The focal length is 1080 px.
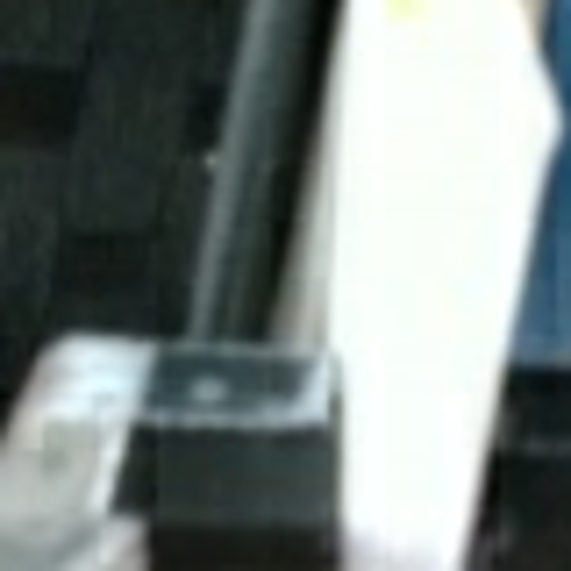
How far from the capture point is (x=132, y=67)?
1.215 feet

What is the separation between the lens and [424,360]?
5.8 cm

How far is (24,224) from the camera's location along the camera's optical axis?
0.379m

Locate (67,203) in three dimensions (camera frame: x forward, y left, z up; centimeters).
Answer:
(38.8, 7.7, 2.9)

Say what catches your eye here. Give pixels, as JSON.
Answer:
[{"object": "white flat slab", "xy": [424, 182]}]

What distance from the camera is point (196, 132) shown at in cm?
39.7

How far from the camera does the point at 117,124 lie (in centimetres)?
38.0

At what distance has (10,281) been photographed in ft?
1.273

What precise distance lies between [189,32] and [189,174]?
0.183 feet

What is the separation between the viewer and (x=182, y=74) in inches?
15.02

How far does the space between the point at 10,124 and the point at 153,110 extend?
5.1 cm

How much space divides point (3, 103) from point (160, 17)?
59 millimetres

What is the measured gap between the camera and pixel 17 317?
39.7 centimetres

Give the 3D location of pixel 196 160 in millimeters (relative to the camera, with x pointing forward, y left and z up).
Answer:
(403, 33, 46)
